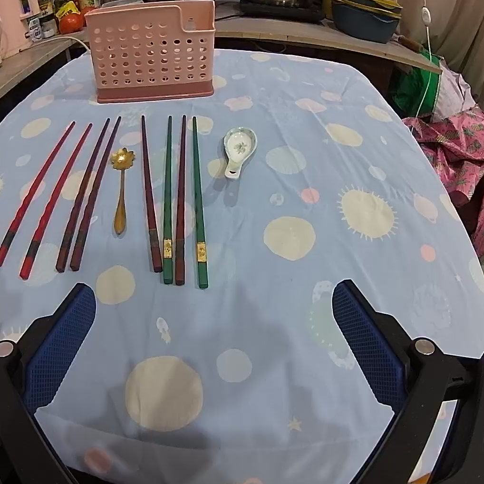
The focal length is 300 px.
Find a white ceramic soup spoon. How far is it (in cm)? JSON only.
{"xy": [237, 148], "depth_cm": 33.7}
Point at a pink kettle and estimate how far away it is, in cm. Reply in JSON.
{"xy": [5, 13], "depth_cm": 52.5}
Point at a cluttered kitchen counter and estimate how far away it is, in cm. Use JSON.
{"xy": [308, 27], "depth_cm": 75.3}
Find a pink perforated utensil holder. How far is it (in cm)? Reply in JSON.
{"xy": [150, 53], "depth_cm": 38.0}
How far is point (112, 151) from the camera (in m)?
0.34
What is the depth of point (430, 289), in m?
0.21
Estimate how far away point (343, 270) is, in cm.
22.9
